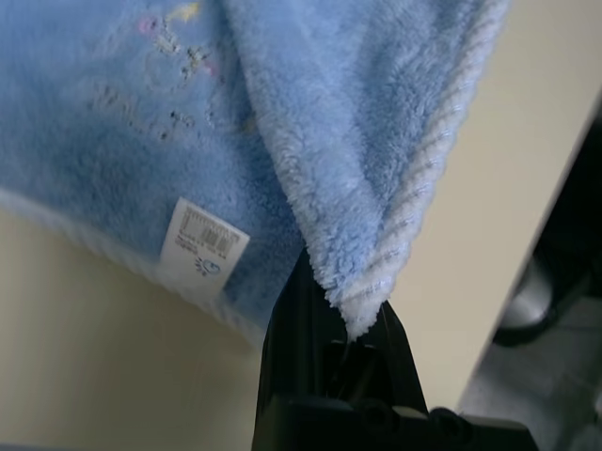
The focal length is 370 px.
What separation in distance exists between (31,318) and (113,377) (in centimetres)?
3.9

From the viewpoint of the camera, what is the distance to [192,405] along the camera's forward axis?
0.156m

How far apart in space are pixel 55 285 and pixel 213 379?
0.074m

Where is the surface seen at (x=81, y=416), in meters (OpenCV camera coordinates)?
(-0.088, 0.076, 0.147)

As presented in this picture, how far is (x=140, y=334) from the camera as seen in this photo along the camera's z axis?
153 millimetres

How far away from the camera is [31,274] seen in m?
0.146

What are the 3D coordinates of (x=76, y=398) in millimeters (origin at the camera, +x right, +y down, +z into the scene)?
(-89, 68, 147)

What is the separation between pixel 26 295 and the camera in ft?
0.476

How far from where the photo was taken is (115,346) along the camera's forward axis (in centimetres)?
15.1

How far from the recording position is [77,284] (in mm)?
149

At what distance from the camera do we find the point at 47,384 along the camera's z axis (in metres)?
0.145

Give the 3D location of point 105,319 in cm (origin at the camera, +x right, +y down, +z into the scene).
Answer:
(-7.9, 3.8, 15.0)

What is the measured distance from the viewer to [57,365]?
146 millimetres

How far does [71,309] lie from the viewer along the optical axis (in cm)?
14.8
